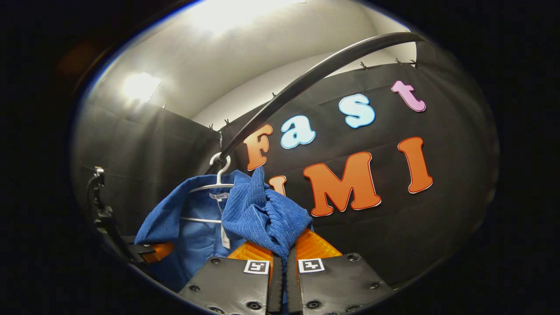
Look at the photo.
What's the distance to point [279, 165] from the camera position? (Unit: metres) Just the number.
=> 0.929
Q: distance between point [279, 165] and point [209, 73]? (Unit: metres) Just the number.
=> 1.923
what depth is point [321, 194] at
(Unit: metres) Just the number.
=> 0.734
How much further from the camera does point [209, 73] appear to be than point [246, 134]? (Unit: metres) Just the number.
=> 1.244
Which is the closer of the two, point [336, 185] or point [226, 110]?
=> point [336, 185]
